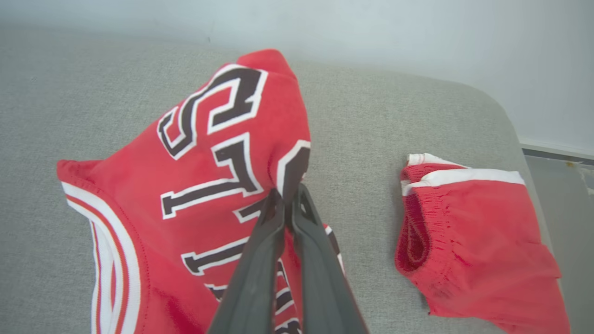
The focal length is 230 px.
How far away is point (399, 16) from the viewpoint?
36.2 centimetres

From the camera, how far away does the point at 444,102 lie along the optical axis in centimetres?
31.4

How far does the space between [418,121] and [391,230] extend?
0.502ft

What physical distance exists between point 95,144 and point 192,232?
189mm

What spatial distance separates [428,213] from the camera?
184 mm

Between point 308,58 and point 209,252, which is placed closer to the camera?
point 209,252

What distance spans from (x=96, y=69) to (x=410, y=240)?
1.300 ft

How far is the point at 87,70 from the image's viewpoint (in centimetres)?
25.9

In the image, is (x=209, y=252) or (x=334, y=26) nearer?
(x=209, y=252)

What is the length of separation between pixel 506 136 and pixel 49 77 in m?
0.588

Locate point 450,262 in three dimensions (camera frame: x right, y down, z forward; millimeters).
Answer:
(112, 57, 165)

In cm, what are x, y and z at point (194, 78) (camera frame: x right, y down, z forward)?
(-12.3, -12.8, 27.0)

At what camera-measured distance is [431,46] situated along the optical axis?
40.3 cm

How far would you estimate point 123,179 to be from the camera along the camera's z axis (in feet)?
0.505

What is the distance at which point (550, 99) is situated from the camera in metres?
0.488

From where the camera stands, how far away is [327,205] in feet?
0.741

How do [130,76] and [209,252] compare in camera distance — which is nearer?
[209,252]
